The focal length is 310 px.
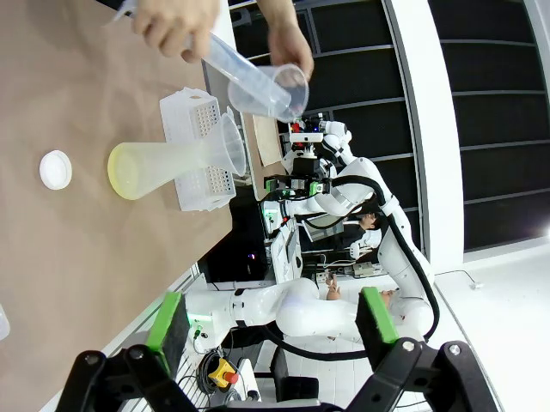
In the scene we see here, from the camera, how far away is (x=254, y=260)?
2.85m

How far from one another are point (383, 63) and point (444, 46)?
1047 millimetres

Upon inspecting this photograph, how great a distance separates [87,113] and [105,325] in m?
0.34

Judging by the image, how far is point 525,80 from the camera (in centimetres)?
357.5

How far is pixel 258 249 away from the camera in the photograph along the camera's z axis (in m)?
2.78

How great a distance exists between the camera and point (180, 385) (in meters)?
0.78

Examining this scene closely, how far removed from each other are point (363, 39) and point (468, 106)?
76.34 inches

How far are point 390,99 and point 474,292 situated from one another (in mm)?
3098

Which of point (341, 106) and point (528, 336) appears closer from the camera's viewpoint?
point (528, 336)

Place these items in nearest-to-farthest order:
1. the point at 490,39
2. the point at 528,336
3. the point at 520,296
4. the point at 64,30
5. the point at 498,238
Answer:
the point at 64,30 < the point at 528,336 < the point at 520,296 < the point at 490,39 < the point at 498,238

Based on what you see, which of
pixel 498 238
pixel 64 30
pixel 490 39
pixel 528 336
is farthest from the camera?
pixel 498 238

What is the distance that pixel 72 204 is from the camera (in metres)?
0.38

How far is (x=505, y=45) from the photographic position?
3491 mm

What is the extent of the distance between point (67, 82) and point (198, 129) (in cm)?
33.4

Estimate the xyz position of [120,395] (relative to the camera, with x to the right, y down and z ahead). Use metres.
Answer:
(-0.059, 0.071, 0.095)

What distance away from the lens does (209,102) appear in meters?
0.68

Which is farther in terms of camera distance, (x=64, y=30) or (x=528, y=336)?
(x=528, y=336)

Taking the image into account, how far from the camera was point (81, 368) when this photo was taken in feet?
0.28

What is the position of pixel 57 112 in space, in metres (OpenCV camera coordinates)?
(-0.312, -0.144, 0.354)

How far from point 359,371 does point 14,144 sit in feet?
10.76

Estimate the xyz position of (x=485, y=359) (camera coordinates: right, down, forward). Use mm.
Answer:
(2177, 1514, 2408)

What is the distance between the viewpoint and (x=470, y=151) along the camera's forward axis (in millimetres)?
4133

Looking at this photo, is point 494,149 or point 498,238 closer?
point 494,149
